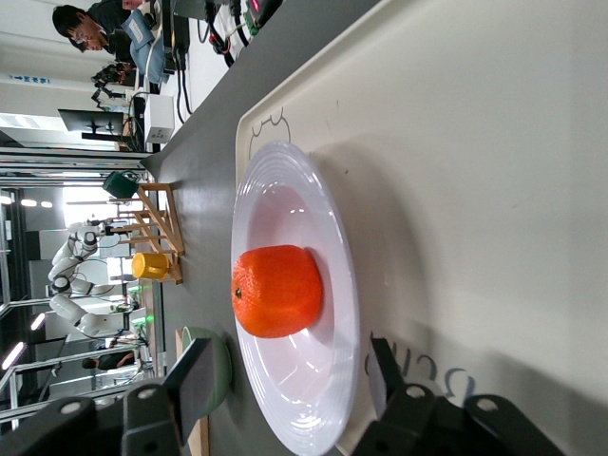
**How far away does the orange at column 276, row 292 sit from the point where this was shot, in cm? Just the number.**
24.7

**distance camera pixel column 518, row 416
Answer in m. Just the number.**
0.098

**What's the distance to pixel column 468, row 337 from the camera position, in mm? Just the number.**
162

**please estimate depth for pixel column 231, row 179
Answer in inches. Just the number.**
19.5

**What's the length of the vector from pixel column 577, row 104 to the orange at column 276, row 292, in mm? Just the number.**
187

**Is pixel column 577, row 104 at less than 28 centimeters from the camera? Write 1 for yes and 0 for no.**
1

